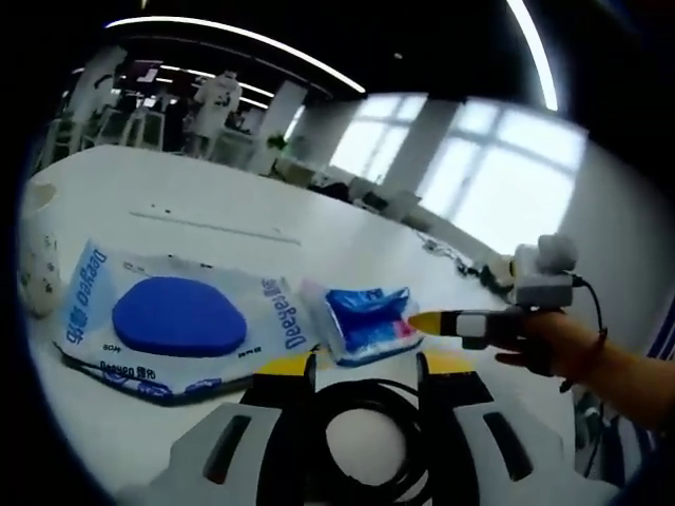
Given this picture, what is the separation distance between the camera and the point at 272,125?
4.276 m

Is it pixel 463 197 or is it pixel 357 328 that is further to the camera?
pixel 463 197

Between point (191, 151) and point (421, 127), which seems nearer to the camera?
point (191, 151)

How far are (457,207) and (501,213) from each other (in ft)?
1.730

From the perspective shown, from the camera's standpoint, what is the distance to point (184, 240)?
0.689ft

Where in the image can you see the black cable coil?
[363,406]

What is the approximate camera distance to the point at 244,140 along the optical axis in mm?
1598

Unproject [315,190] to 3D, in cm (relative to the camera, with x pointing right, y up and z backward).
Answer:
(-51.5, 80.5, -246.1)

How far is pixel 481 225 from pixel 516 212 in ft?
1.354

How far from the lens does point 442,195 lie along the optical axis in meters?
2.447

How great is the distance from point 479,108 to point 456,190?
124.3 centimetres

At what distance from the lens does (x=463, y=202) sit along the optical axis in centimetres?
224.5

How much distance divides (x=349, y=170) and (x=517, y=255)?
390.9 cm

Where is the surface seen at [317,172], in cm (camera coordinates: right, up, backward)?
(-58.0, 119.6, -285.1)

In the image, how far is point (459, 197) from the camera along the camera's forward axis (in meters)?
2.286

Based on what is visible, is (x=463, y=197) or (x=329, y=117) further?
(x=329, y=117)

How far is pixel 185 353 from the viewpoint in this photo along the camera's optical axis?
10.2 cm

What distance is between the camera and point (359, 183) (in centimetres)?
282.6
